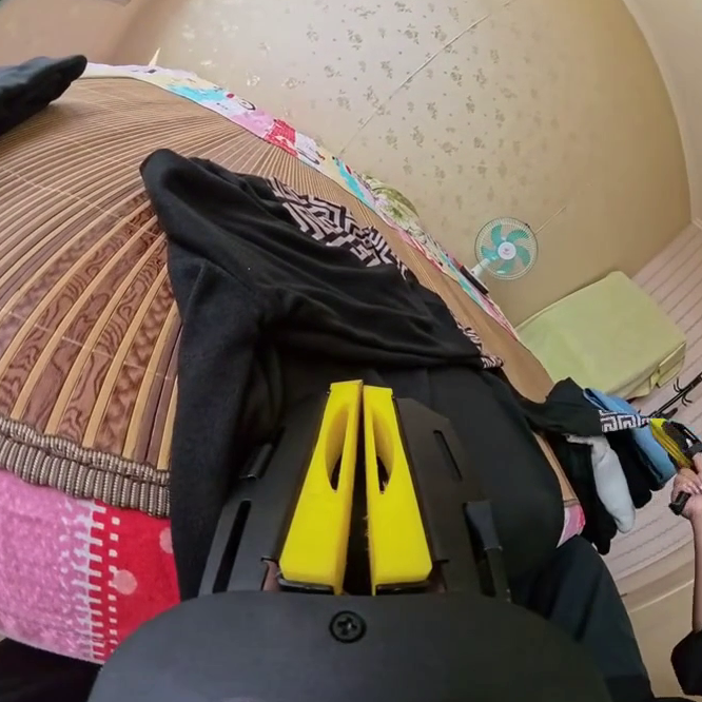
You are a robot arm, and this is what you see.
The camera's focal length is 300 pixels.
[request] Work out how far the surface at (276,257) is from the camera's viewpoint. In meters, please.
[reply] Depth: 0.214 m.
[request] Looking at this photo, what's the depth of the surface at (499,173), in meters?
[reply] The camera is 1.487 m from the surface at (499,173).
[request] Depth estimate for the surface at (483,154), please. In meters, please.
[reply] About 1.409 m from the camera.
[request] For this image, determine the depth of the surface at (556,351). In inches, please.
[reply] The surface at (556,351) sits about 82.0 in away.
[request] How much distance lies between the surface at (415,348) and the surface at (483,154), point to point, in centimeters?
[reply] I get 174.9 cm.
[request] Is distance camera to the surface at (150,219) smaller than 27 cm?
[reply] Yes.
